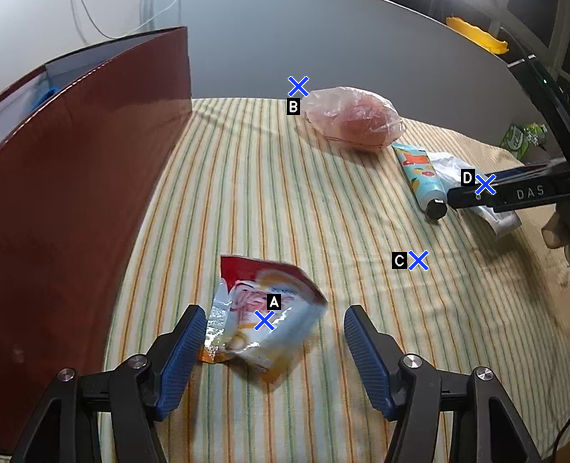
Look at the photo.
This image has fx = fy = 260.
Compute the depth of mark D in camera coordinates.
14 centimeters
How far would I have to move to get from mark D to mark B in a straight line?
56 centimeters
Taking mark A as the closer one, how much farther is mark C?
6 centimeters
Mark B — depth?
58 centimeters
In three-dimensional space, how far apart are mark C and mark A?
12 centimeters
